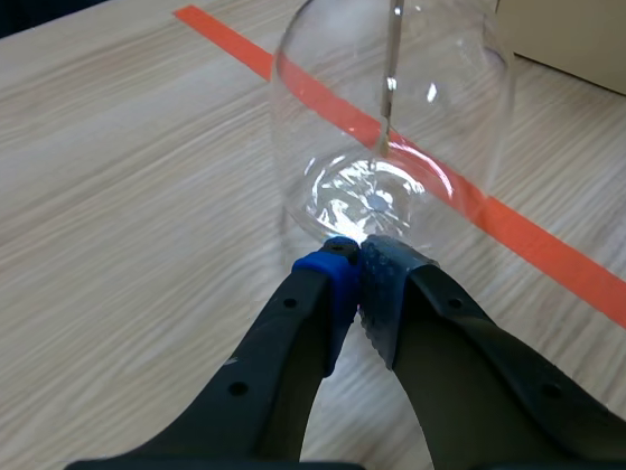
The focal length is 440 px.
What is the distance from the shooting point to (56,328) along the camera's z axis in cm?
18.4

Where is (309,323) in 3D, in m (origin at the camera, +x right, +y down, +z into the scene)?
(-0.001, 0.018, 0.089)

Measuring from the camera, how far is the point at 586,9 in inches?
9.22

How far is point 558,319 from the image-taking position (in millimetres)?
167

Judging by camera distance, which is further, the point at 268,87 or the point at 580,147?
the point at 268,87

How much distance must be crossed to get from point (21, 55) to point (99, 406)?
11.29 inches

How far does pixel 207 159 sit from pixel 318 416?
0.488 feet

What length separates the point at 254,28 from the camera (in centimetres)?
32.4

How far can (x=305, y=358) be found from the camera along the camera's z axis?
3.41 inches

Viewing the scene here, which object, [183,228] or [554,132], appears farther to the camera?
[554,132]

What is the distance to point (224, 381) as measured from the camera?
0.069 m

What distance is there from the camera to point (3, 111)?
28.4 cm

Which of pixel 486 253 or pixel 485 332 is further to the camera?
pixel 486 253

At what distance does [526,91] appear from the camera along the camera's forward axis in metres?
0.255

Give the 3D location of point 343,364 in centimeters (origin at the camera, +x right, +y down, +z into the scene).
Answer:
(1.1, 4.9, 16.5)

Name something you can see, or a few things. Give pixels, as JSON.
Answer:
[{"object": "thin rod", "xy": [391, 52]}, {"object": "flask", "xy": [394, 107]}]

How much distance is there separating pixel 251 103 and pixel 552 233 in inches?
7.13

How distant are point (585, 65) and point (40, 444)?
12.71 inches
